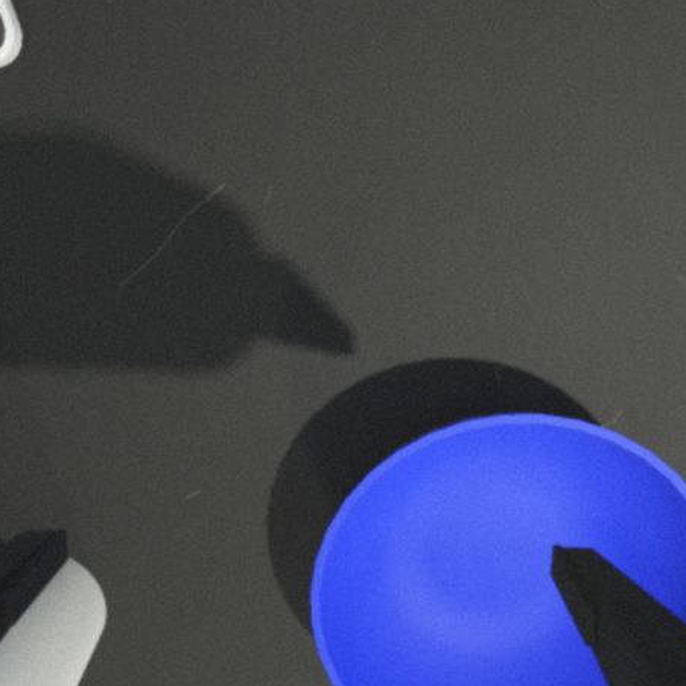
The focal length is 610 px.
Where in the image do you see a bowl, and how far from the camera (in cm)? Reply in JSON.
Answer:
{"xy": [478, 589], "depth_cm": 25.5}

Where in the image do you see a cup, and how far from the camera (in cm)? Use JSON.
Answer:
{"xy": [31, 670], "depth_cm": 21.1}

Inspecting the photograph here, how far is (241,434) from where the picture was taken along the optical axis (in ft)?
0.816

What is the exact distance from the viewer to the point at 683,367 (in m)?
0.234

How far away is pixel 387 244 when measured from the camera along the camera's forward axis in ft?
0.749

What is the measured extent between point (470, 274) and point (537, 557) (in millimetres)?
120

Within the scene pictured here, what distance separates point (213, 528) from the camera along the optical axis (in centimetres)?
25.9

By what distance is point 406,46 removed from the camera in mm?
212

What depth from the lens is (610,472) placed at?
22.7cm

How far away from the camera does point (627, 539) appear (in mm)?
238

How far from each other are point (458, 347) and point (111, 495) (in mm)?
157

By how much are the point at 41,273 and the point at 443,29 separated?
177mm

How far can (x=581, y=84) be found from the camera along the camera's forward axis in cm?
21.2

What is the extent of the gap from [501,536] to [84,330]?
0.615 ft

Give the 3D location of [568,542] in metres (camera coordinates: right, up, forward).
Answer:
(0.092, -0.081, 0.249)

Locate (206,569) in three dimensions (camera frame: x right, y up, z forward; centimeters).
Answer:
(-5.9, -9.7, 26.4)
